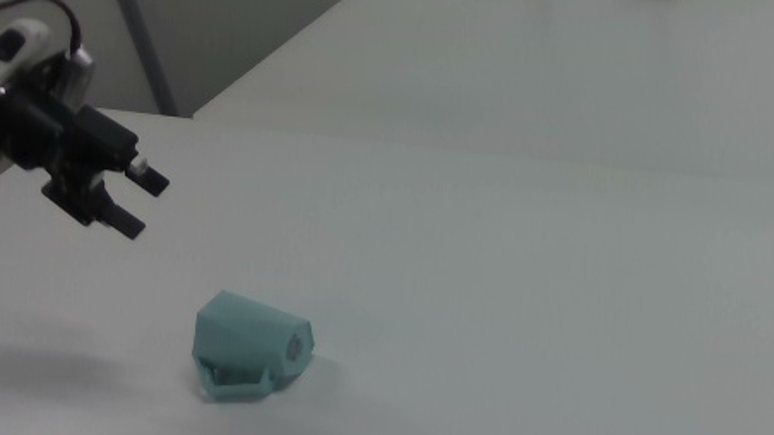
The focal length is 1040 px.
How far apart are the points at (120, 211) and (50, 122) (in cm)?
12.4
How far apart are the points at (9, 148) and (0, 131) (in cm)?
1.8
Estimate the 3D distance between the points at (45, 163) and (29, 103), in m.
0.070
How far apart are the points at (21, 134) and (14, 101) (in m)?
0.032
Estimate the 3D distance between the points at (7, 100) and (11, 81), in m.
0.019
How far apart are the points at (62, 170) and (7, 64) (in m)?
0.113
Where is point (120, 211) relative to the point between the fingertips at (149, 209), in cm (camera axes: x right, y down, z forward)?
-4.1, 0.1, 3.1
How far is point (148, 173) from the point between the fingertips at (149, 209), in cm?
5.9
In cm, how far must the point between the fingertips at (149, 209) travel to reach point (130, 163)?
6.7
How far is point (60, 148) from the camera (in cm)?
101.0
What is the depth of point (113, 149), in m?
0.979
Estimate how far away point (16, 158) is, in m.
1.001
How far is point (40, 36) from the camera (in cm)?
99.2
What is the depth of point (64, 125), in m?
1.001
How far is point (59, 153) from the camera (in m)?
1.017
